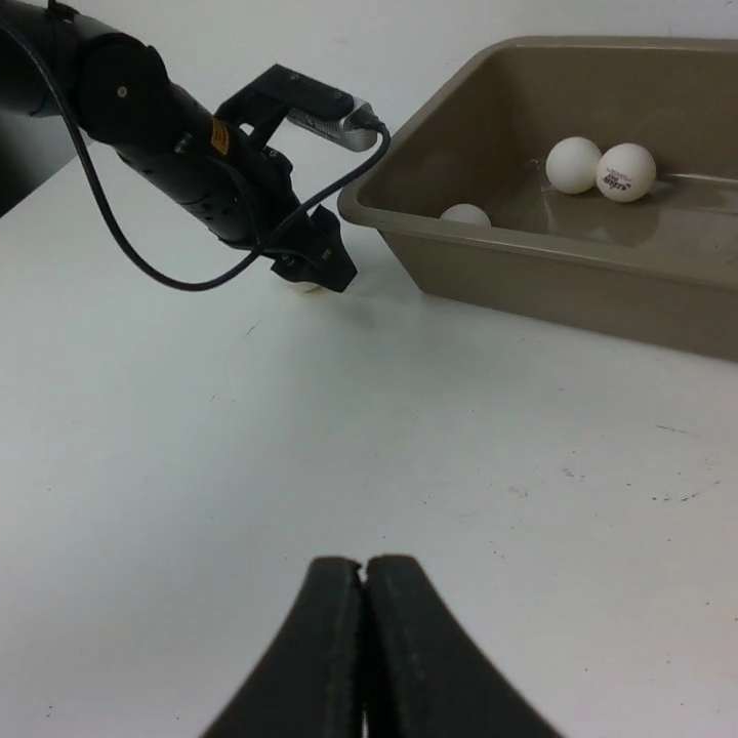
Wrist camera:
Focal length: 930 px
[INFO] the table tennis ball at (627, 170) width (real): 4.0 cm
